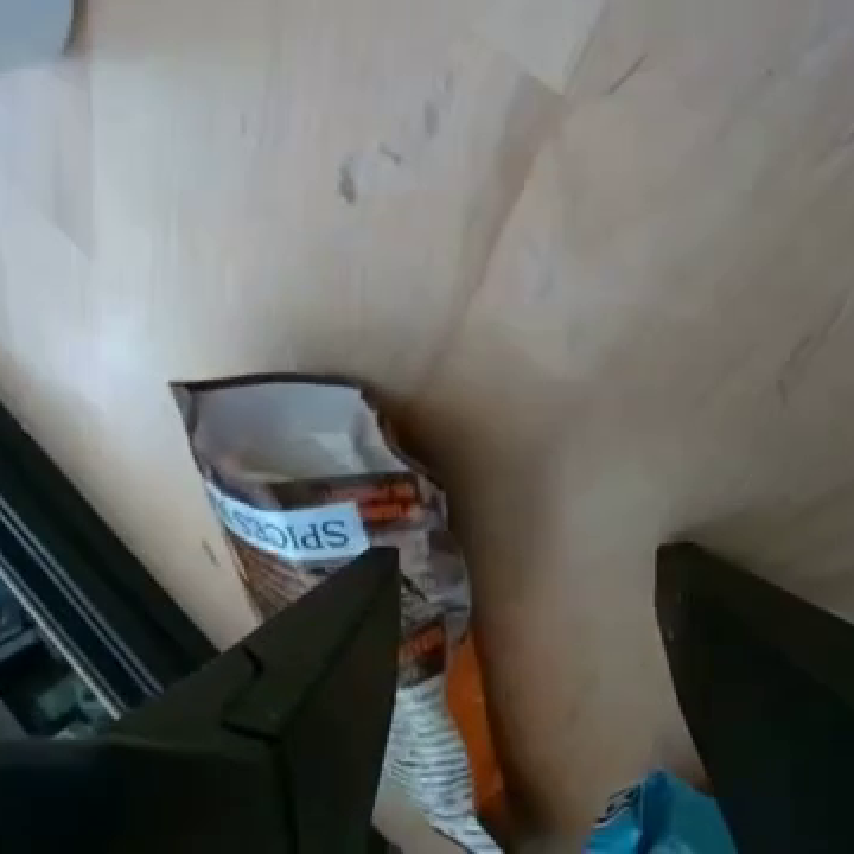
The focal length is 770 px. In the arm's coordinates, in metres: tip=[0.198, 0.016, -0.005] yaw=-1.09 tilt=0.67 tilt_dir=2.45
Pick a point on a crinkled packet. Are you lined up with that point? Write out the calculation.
Crinkled packet: at (321, 513)
Spot straight below the gripper: (567, 523)
Error right in the picture ~ -0.036 m
Error up in the picture ~ -0.004 m
Picture right, in the arm's axes = (cos(yaw), sin(yaw)) = (cos(-1.09), sin(-1.09)) = (0.462, -0.887)
Picture up, in the arm's axes = (-sin(yaw), cos(yaw)) = (0.887, 0.462)
Move = error right * picture right + error up * picture up = -0.036 * (0.462, -0.887) + (-0.004) * (0.887, 0.462) = (-0.020, 0.030) m
New position = tip + move = (0.198, 0.016) + (-0.020, 0.030) = (0.178, 0.046) m
Distance to move = sqrt((-0.020)**2 + 0.030**2) = 0.036 m
Lined up (within 0.02 m)? 0.036 >= 0.02, so no
